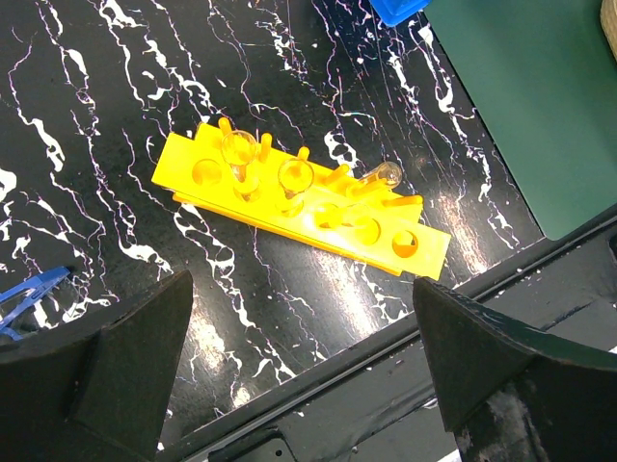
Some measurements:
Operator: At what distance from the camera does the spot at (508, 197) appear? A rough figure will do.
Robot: 40 centimeters, roughly.
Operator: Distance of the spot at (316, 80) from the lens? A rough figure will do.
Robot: That's 38 centimeters.
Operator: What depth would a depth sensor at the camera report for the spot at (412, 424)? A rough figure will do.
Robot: Maybe 38 centimeters.
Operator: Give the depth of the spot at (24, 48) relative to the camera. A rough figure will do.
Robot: Around 34 centimeters.
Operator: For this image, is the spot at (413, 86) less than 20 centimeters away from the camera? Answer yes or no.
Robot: No.
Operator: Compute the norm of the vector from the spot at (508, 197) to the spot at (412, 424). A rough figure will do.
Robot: They're about 26 centimeters apart.
